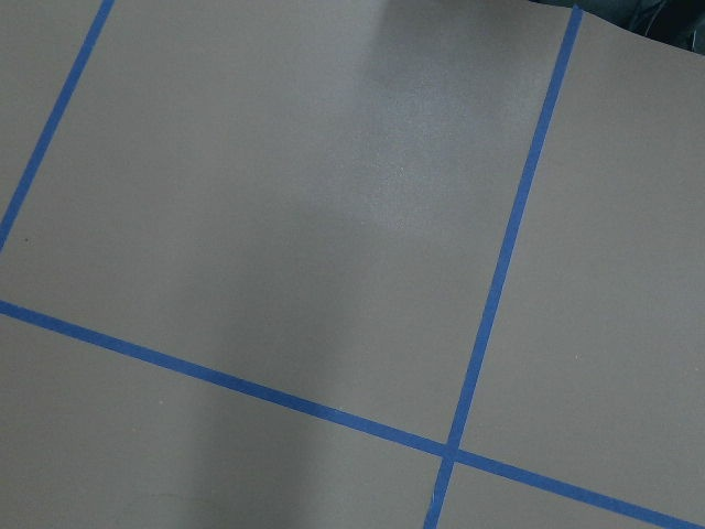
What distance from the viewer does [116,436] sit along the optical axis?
1.303ft

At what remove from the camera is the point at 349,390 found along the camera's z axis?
41.0 cm

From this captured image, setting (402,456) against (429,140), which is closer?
(402,456)

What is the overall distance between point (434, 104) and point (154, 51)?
24.9 centimetres

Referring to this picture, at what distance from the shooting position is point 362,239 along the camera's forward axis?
427 millimetres

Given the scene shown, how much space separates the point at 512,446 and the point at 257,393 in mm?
210

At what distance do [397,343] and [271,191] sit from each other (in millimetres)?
165

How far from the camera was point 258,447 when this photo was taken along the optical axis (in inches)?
15.77

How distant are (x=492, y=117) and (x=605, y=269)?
0.534 ft

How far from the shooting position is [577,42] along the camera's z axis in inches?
18.18

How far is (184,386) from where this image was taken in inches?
15.93

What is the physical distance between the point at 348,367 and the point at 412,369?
0.05m

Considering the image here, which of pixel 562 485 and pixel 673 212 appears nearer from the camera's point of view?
pixel 562 485

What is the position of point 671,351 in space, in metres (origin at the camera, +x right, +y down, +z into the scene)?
(0.267, 0.074, 0.425)

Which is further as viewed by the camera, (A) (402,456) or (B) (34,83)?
(B) (34,83)

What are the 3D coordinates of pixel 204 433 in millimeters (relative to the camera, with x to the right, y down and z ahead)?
(-117, 135, 400)

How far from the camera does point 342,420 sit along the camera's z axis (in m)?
0.41

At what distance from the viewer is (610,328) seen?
0.42 meters

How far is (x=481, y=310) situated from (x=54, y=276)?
0.35 metres

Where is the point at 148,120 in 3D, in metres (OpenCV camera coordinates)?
(-0.175, -0.121, 0.434)

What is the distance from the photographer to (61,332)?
40.7 centimetres
